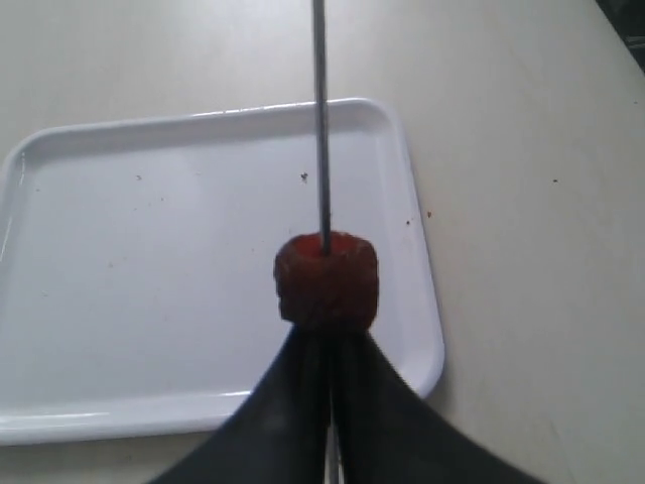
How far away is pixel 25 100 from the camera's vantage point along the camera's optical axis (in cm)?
35.6

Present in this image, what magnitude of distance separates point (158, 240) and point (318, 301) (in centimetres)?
22.0

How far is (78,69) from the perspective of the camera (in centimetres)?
36.5

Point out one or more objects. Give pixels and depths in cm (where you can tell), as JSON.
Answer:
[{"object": "tray", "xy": [151, 252], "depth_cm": 29.2}, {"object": "skewer", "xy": [320, 121]}]

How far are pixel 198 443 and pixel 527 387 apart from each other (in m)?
0.163

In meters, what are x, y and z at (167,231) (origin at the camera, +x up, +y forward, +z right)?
(-0.007, 0.297, -0.091)

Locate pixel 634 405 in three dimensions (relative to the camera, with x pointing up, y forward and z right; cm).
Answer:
(-8.8, 23.6, 14.8)

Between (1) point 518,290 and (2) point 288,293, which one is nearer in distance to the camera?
(2) point 288,293

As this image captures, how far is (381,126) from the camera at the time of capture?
1.040 ft

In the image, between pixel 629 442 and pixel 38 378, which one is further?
pixel 38 378

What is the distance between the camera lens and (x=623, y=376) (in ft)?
0.795

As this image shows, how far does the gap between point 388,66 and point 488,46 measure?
0.069 metres

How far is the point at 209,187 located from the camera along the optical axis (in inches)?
12.17

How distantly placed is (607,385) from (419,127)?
17.5 centimetres

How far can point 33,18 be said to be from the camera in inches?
15.49

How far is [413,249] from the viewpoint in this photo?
27.5 cm

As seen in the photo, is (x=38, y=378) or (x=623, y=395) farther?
(x=38, y=378)

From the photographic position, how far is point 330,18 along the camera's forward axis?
14.43 inches
